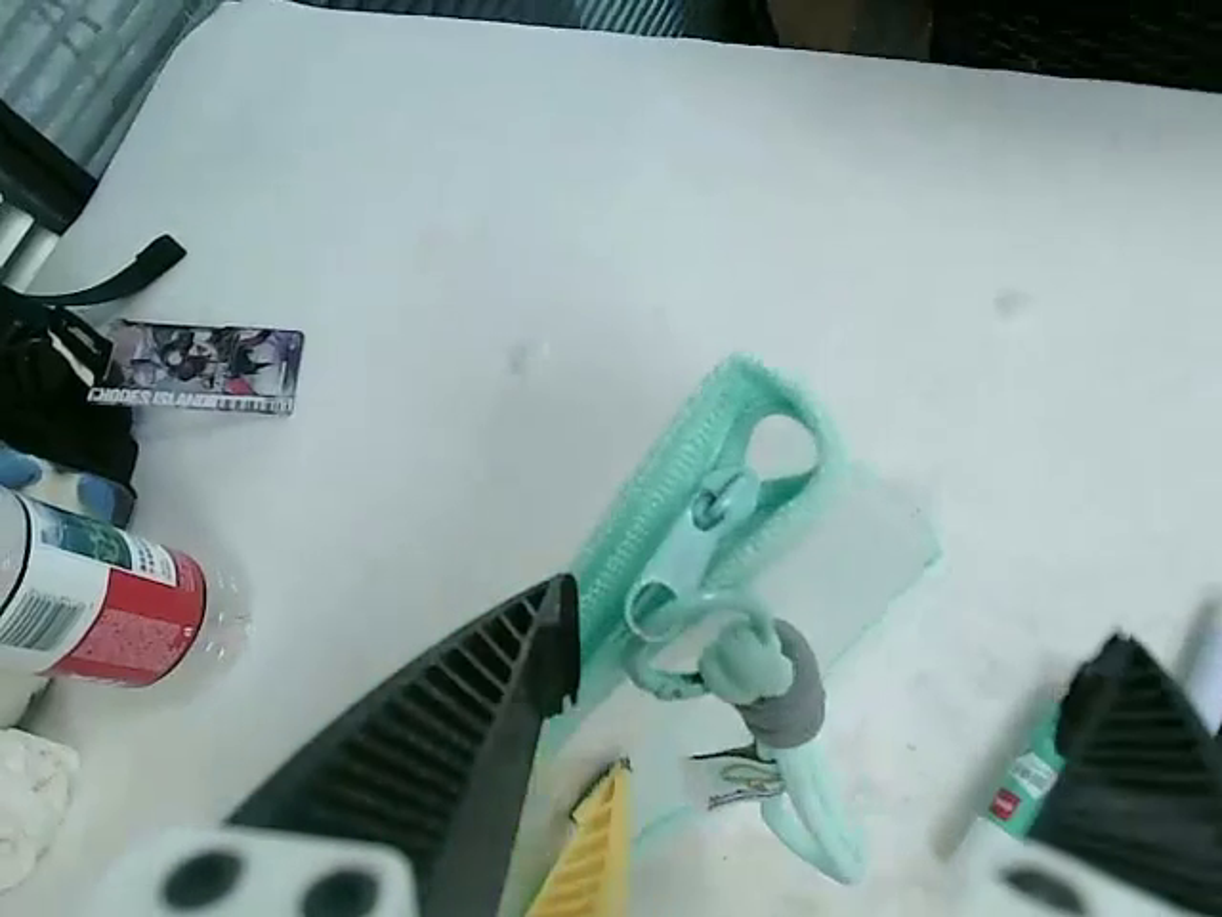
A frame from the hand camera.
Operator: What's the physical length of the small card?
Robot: Measured along its longest side, the small card is about 0.095 metres.
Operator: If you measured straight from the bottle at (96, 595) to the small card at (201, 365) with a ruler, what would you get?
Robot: Between the bottle and the small card, the distance is 0.158 metres.
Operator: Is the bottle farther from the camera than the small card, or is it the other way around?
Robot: Comparing how far the bottle and the small card are from the camera, the farther is the small card.
